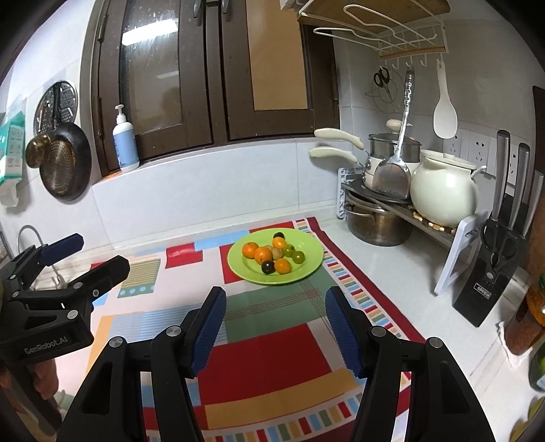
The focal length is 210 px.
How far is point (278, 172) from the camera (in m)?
0.55
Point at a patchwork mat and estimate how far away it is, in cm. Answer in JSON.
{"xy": [266, 340], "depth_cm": 29.9}
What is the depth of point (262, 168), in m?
0.53
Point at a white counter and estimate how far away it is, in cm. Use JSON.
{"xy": [391, 272], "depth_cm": 40.9}
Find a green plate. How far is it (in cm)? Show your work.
Pixel: (308, 263)
Edges: (226, 258), (323, 255)
Size in pixels = √((323 - 226)² + (258 - 255)²) = 97 px
Real size ≈ 21.9 cm
Depth = focal length · real size / size in pixels = 210 · 21.9 / 97 = 47.4 cm
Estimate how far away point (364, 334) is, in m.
0.07
